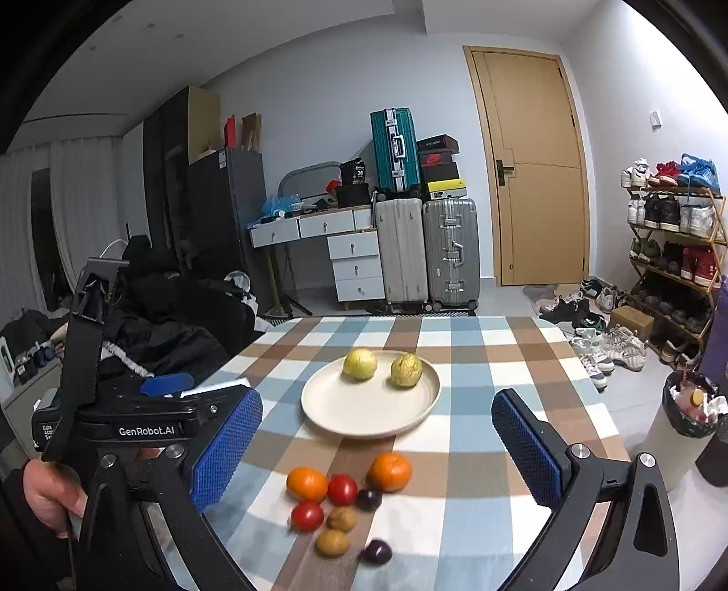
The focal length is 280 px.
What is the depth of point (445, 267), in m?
1.75
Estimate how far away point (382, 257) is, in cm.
183.3
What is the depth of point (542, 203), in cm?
190.6
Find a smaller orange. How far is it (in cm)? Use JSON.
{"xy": [304, 483], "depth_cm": 22.5}
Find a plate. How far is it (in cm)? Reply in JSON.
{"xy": [370, 409], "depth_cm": 37.3}
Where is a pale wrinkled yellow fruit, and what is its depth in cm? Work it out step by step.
Location: (405, 368)
Edge pixels: (406, 353), (406, 386)
Span in the image = 386 - 353 = 33 px
Physical span ≈ 4.8 cm
Depth = focal length · physical span / span in the image = 280 · 4.8 / 33 = 40.7 cm
